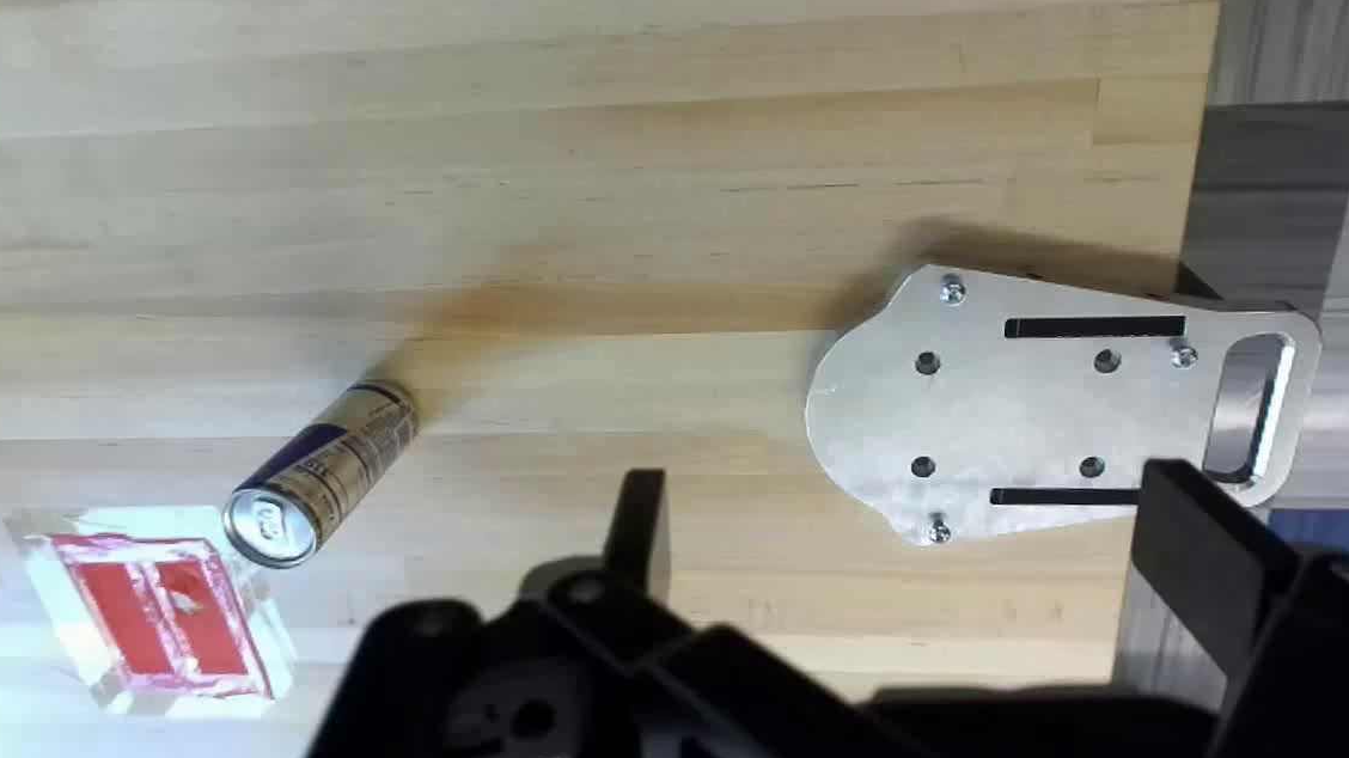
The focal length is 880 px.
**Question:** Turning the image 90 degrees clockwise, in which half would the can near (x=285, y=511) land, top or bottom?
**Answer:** top

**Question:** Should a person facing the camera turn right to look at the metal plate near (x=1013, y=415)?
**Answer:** no

